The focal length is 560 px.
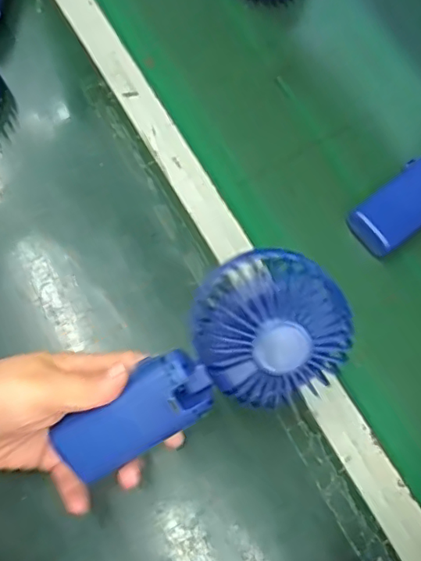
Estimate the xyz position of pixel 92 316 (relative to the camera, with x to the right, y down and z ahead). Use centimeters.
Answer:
(-9.1, 2.8, 41.8)

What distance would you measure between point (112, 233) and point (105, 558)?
0.24 metres

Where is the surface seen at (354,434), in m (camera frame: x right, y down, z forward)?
(0.104, 0.113, 0.414)

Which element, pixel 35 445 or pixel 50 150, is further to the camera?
pixel 50 150

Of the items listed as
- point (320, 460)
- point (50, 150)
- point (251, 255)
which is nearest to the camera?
point (251, 255)

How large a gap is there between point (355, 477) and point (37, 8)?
18.41 inches

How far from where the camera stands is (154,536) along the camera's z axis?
0.38 m

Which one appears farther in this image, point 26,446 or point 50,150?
point 50,150

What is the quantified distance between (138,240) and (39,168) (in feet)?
0.34

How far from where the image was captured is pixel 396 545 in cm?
39.0

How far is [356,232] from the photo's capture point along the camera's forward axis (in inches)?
18.08

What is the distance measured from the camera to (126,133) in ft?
1.52

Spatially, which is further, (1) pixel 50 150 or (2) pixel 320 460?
(1) pixel 50 150

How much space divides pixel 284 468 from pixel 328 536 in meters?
0.05

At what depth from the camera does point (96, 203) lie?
1.451 feet

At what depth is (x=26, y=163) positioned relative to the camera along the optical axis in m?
0.45

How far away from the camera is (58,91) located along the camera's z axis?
0.48m

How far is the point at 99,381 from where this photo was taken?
0.995 feet

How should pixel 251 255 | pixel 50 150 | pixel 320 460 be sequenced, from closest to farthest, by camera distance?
pixel 251 255
pixel 320 460
pixel 50 150

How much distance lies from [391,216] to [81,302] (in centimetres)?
25.1

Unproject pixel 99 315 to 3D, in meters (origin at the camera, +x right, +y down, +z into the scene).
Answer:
(-0.086, 0.027, 0.418)

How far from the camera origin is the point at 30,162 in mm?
448

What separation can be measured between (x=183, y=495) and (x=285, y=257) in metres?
0.19
